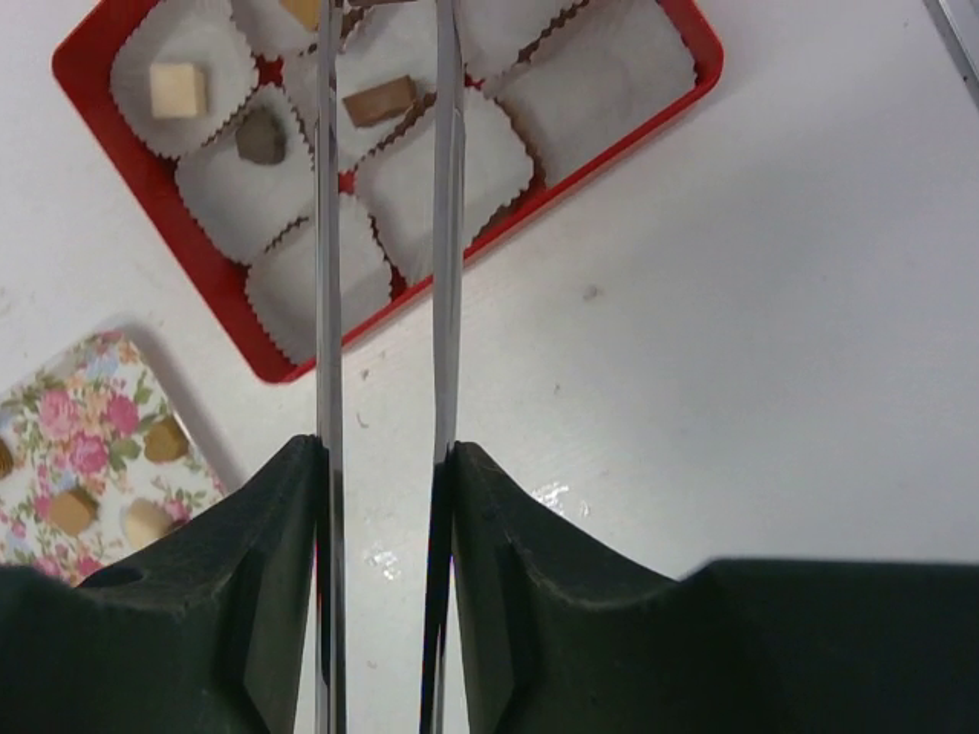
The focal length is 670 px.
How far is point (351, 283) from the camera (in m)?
0.365
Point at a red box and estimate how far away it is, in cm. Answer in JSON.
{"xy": [83, 57], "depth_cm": 33.0}
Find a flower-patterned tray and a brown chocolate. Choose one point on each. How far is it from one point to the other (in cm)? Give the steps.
Flower-patterned tray: pixel (74, 419), depth ≈ 42.9 cm
Brown chocolate: pixel (384, 100), depth ≈ 32.8 cm
Offset in the image plane ≈ 26.3 cm
Depth offset = 42.9 - 32.8 = 10.1 cm
Straight-line distance = √(offset in the image plane² + depth offset²) = √(26.3² + 10.1²) = 28.2 cm
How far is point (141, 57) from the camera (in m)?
0.354
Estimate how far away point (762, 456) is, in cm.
33.8
